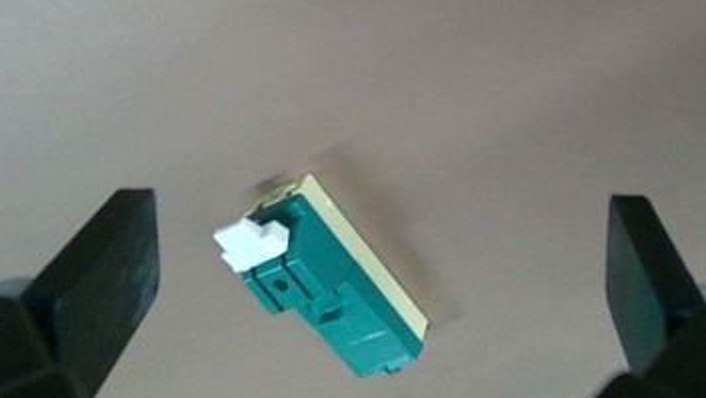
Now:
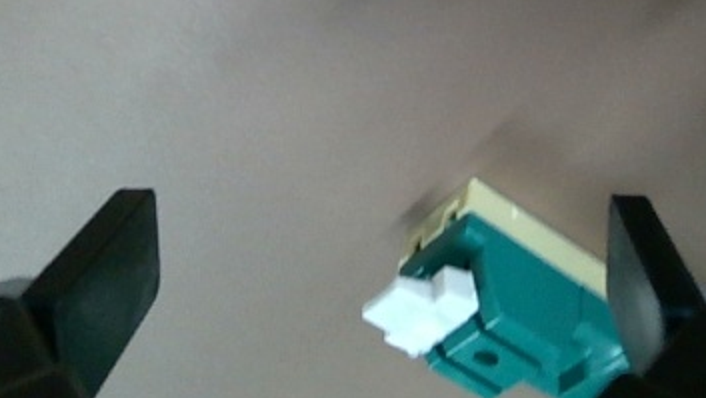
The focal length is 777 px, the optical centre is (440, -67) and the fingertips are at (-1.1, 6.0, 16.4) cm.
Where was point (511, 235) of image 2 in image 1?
[321, 215]
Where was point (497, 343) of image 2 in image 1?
[290, 276]
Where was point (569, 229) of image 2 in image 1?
[357, 223]
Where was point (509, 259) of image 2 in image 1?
[315, 229]
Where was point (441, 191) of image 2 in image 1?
[285, 176]
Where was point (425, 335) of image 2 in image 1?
[248, 259]
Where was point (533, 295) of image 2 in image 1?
[322, 255]
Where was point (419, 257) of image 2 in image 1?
[259, 212]
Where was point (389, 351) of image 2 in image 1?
[221, 266]
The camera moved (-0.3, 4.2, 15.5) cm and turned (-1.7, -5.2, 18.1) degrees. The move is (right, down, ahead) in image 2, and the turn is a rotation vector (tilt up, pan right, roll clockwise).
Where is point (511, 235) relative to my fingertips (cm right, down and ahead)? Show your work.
Same point in image 1: (321, 215)
Lens distortion: small, but the shift is too small to rely on once the turn is undone
Depth ≈ 27.3 cm
Right of the camera = (x - centre x) * depth / focal length = (511 - 440) * 27.3 / 777 = 2.5 cm
Down from the camera = (y - centre y) * depth / focal length = (235 - (-67)) * 27.3 / 777 = 10.6 cm
Offset = (right, down, depth) - fingertips = (2.5, 10.6, 27.3) - (-1.1, 6.0, 16.4) = (3.6, 4.6, 10.9) cm
If I closed now, would that point be between the fingertips? no
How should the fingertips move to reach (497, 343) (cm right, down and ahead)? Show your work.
Same point in image 1: (290, 276)
Lens distortion: small
Corrected for the turn = (290, 276) rotated by (1.7, 5.2, -18.1) degrees = (470, 265)
Shift in y = 265 - 343 = -78 px
Pixels from centre = 265 - (-67) = 332 px
Depth = (focal length * move down - pixels from centre * move ahead) / shift = (777 * 4.2 - 332 * 15.5) / (-78) = (3263.4 - 5146) / (-78) = -1882.6 / (-78) = 24.1 cm
Right of the camera = (x - centre x) * depth / focal length = (497 - 440) * 24.1 / 777 = 1.8 cm
Down from the camera = (y - centre y) * depth / focal length = (343 - (-67)) * 24.1 / 777 = 12.7 cm
Offset = (right, down, depth) - fingertips = (1.8, 12.7, 24.1) - (-1.1, 6.0, 16.4) = (2.9, 6.7, 7.7) cm
If I closed now, would that point be between the fingertips? no
